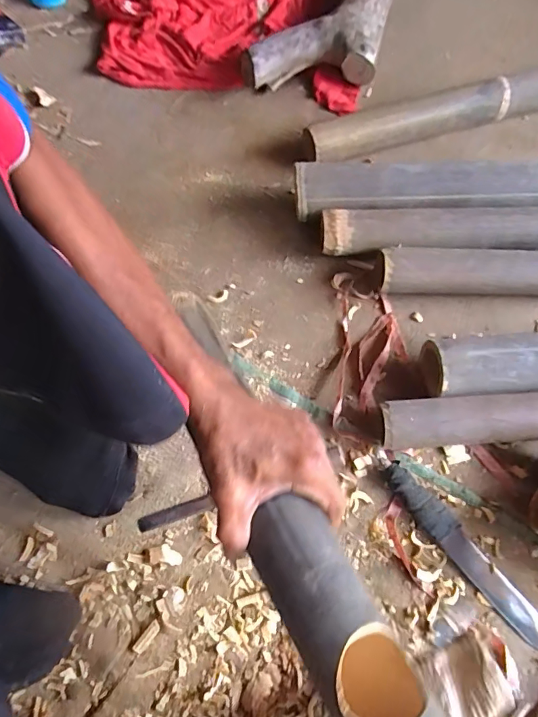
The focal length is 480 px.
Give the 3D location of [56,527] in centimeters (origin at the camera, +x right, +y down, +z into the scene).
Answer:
(-23.2, 19.1, 53.5)

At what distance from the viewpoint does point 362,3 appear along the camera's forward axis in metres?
0.80

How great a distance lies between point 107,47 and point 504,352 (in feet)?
2.58

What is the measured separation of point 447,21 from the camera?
822 millimetres

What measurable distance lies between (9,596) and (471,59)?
1.02 m

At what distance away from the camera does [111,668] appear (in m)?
0.47

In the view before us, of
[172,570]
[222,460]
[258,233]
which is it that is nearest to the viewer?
[222,460]

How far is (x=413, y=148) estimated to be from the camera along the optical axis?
0.76 m

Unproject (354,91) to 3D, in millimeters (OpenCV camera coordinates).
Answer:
(143, -423, 826)

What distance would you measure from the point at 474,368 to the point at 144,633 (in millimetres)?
465

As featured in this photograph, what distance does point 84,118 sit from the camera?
832 millimetres

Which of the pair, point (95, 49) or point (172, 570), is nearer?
point (172, 570)

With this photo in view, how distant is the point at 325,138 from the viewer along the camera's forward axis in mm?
724

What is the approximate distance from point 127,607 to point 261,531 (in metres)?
0.23

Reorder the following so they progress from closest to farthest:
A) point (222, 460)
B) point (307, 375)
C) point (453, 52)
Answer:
point (222, 460) < point (307, 375) < point (453, 52)

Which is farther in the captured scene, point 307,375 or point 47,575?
point 307,375

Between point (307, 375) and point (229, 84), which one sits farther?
point (229, 84)

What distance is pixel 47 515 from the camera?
1.780 ft

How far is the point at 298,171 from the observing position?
675mm

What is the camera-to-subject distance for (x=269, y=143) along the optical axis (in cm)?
80.3

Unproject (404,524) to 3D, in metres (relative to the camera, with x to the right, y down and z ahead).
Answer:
(0.158, 0.195, 0.523)

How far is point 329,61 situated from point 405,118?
0.627 feet

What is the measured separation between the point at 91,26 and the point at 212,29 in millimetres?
196
